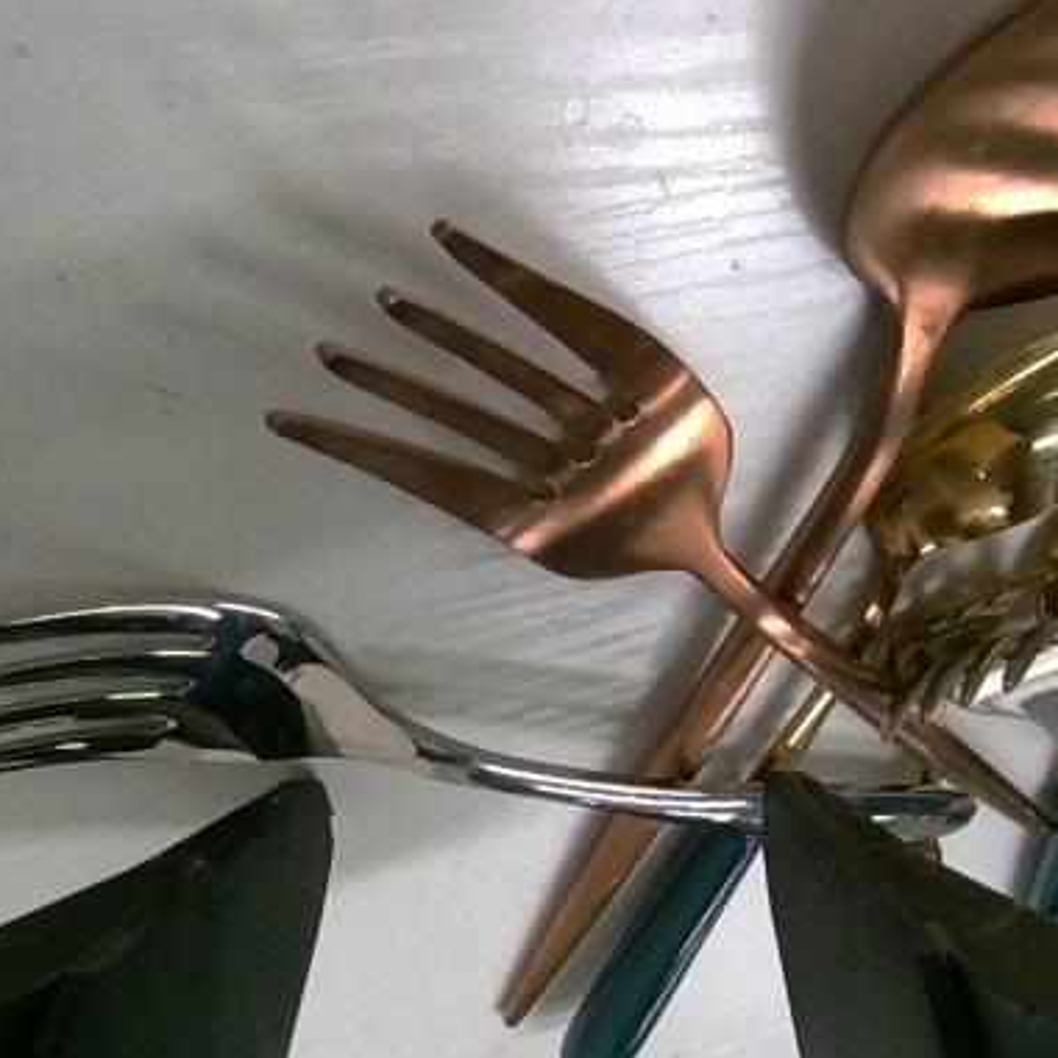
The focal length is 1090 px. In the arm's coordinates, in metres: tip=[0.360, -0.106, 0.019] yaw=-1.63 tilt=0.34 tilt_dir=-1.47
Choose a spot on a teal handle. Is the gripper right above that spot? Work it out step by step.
Teal handle: at (666, 942)
Where the gripper would land: (525, 773)
Error right in the image ≈ 0.025 m
Error up in the image ≈ -0.059 m
Image right, in the arm's axes = (cos(yaw), sin(yaw)) = (cos(-1.63), sin(-1.63)) = (-0.059, -0.998)
Image up, in the arm's axes = (-sin(yaw), cos(yaw)) = (0.998, -0.059)
Move = error right × image right + error up × image up = 0.025 × (-0.059, -0.998) + (-0.059) × (0.998, -0.059) = (-0.060, -0.021) m
New position = tip + move = (0.360, -0.106) + (-0.060, -0.021) = (0.300, -0.127) m
Length of the move = √((-0.060)² + (-0.021)²) = 0.064 m
Lined up (within 0.02 m)? 0.064 ≥ 0.02, so no
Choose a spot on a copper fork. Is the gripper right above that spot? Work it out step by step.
Copper fork: at (544, 441)
Where the gripper would land: (525, 773)
Error right in the image ≈ 0.005 m
Error up in the image ≈ 0.054 m
Image right, in the arm's axes = (cos(yaw), sin(yaw)) = (cos(-1.63), sin(-1.63)) = (-0.059, -0.998)
Image up, in the arm's axes = (-sin(yaw), cos(yaw)) = (0.998, -0.059)
Move = error right × image right + error up × image up = 0.005 × (-0.059, -0.998) + 0.054 × (0.998, -0.059) = (0.054, -0.008) m
New position = tip + move = (0.360, -0.106) + (0.054, -0.008) = (0.414, -0.114) m
Length of the move = √(0.054² + (-0.008)²) = 0.055 m
Lined up (within 0.02 m)? 0.055 ≥ 0.02, so no
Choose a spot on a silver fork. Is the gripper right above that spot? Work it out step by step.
Silver fork: at (98, 703)
Where the gripper would land: (525, 773)
Error right in the image ≈ -0.046 m
Error up in the image ≈ 0.033 m
Image right, in the arm's axes = (cos(yaw), sin(yaw)) = (cos(-1.63), sin(-1.63)) = (-0.059, -0.998)
Image up, in the arm's axes = (-sin(yaw), cos(yaw)) = (0.998, -0.059)
Move = error right × image right + error up × image up = -0.046 × (-0.059, -0.998) + 0.033 × (0.998, -0.059) = (0.036, 0.044) m
New position = tip + move = (0.360, -0.106) + (0.036, 0.044) = (0.396, -0.062) m
Length of the move = √(0.036² + 0.044²) = 0.057 m
Lined up (within 0.02 m)? 0.057 ≥ 0.02, so no
